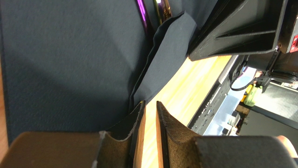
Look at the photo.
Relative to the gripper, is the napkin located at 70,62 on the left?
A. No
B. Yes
B
